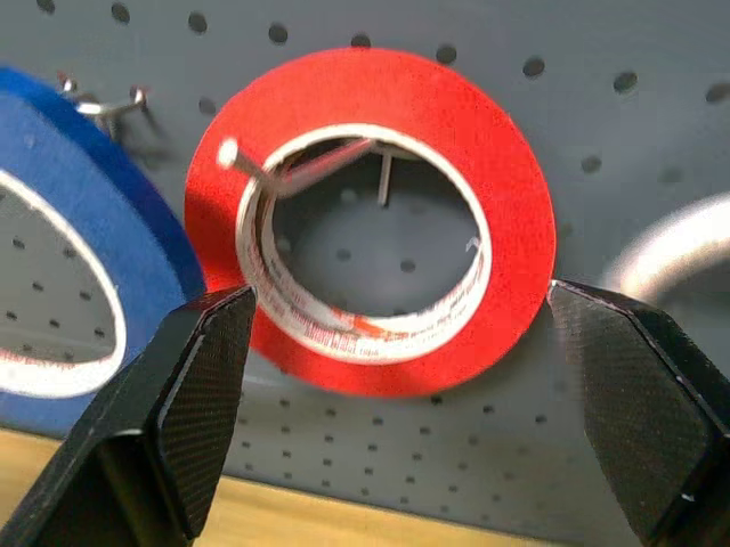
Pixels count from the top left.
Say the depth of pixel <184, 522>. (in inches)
2.6 inches
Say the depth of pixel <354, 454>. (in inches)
10.3 inches
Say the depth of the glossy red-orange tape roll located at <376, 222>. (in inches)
6.5 inches
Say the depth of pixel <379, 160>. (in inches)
5.9 inches
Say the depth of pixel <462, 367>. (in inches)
6.7 inches
